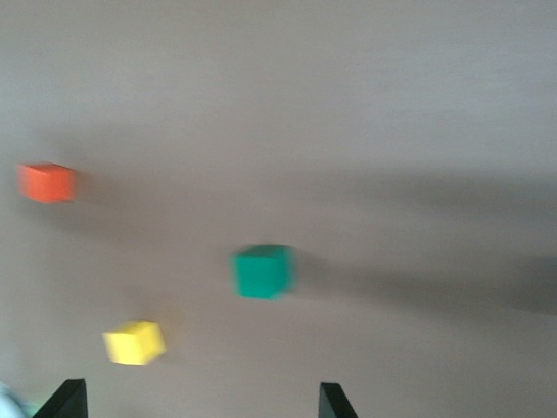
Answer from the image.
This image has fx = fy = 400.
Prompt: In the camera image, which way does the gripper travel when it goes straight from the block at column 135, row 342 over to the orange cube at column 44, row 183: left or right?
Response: left

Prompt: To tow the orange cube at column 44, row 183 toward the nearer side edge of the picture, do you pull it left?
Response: yes

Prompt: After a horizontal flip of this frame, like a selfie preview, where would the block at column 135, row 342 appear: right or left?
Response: right

